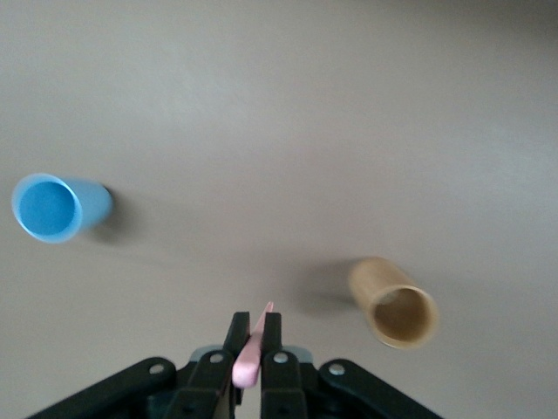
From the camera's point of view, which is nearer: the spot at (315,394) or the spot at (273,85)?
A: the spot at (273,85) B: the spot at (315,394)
B: the spot at (315,394)
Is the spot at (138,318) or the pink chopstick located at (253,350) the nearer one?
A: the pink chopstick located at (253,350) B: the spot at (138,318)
A: the pink chopstick located at (253,350)
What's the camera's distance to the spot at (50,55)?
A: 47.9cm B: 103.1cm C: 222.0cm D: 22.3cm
A: 47.9cm
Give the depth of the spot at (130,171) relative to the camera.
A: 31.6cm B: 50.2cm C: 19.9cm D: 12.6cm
B: 50.2cm
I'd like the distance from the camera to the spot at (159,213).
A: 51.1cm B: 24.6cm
A: 51.1cm
